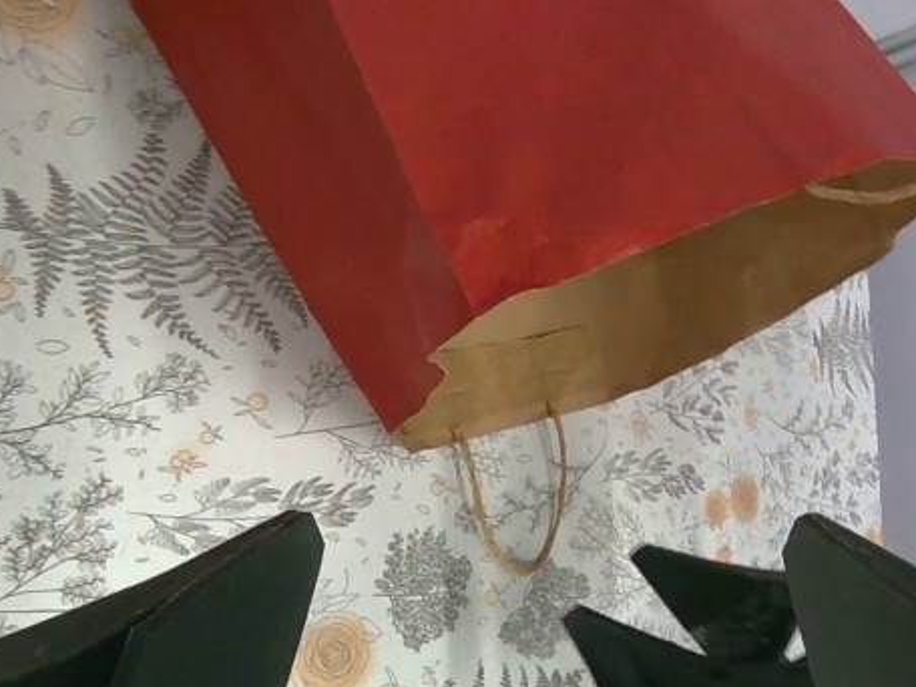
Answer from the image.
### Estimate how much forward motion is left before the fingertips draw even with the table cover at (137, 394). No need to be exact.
138 millimetres.

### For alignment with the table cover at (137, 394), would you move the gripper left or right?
Left.

